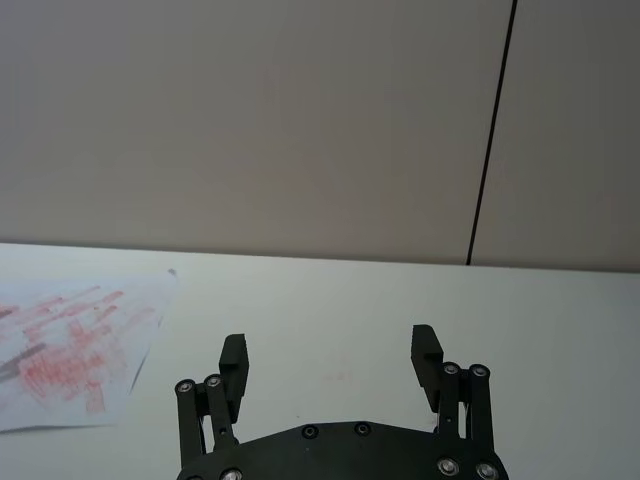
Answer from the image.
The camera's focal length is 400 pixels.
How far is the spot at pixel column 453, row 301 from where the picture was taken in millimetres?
about 427 millimetres
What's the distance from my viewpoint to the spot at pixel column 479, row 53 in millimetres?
about 362 millimetres
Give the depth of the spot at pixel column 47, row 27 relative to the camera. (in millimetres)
about 396 millimetres
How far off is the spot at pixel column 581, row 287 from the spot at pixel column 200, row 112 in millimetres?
about 467 millimetres
